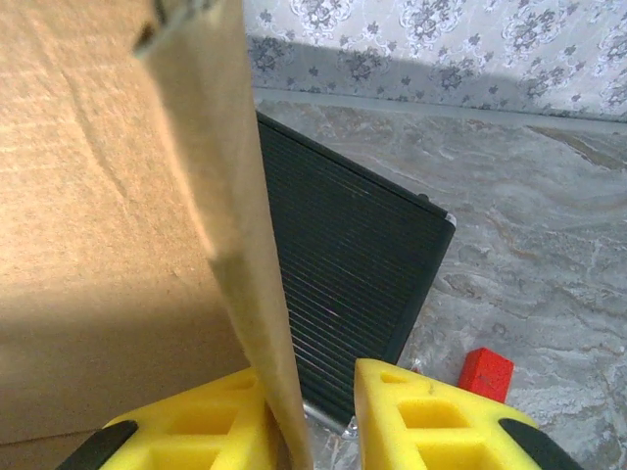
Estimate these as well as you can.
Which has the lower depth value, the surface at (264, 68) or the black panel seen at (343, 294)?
black panel seen at (343, 294)

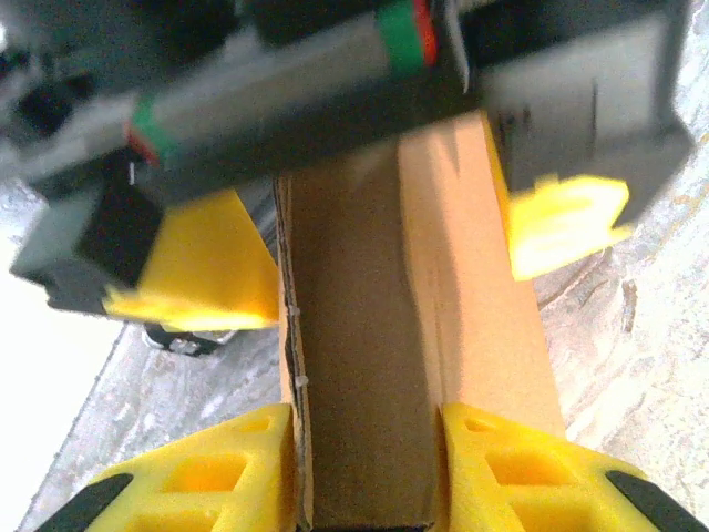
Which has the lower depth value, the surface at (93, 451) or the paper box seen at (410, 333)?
paper box seen at (410, 333)

